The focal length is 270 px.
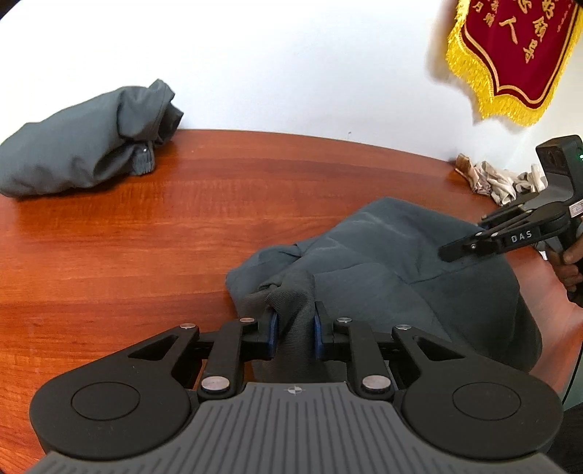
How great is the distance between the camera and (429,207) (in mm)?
520

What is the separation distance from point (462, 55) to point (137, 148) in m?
0.692

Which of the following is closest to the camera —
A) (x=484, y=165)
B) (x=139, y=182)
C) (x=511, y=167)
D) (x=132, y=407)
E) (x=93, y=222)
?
(x=132, y=407)

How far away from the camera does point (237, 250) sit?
0.315 m

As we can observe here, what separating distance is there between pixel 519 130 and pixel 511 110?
0.215 meters

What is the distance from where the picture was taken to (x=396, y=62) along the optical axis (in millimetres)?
476

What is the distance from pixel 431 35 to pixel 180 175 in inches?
23.49

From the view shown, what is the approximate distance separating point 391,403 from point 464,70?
2.397 feet

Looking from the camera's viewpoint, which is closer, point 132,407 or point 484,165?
point 132,407

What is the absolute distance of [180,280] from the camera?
0.268 meters

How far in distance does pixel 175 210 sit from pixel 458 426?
0.356 m

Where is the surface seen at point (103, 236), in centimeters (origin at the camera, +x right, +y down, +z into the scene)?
(-23.2, -0.5, 27.1)

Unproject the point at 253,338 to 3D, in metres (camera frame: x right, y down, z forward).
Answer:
(-0.016, 0.036, 0.096)

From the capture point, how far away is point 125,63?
0.327 m

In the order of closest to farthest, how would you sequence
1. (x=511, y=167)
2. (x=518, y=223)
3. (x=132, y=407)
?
(x=132, y=407)
(x=518, y=223)
(x=511, y=167)

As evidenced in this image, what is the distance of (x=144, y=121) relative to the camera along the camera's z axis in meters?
0.285

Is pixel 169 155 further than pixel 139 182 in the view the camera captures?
Yes

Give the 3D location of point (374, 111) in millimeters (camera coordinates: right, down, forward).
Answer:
(180, -297, 565)

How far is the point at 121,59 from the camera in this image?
31.8 cm

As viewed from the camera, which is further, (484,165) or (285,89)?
(484,165)

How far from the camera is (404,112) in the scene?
0.587 m

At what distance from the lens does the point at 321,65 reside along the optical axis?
1.482 feet

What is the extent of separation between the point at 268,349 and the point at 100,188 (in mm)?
369
